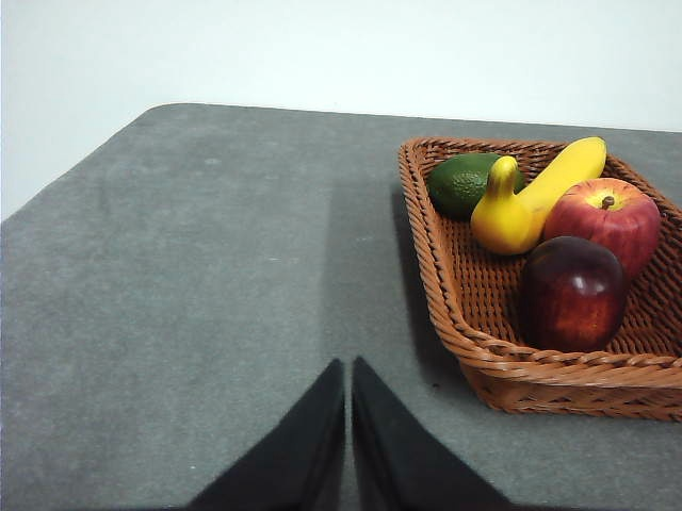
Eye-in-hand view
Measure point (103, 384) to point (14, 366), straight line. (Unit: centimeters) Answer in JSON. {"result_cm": 5.4}
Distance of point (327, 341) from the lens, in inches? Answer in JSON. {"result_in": 11.8}
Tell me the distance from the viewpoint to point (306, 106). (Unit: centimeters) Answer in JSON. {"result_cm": 69.9}
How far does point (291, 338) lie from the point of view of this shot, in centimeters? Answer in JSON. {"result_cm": 30.1}
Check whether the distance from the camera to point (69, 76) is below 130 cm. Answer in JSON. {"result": true}
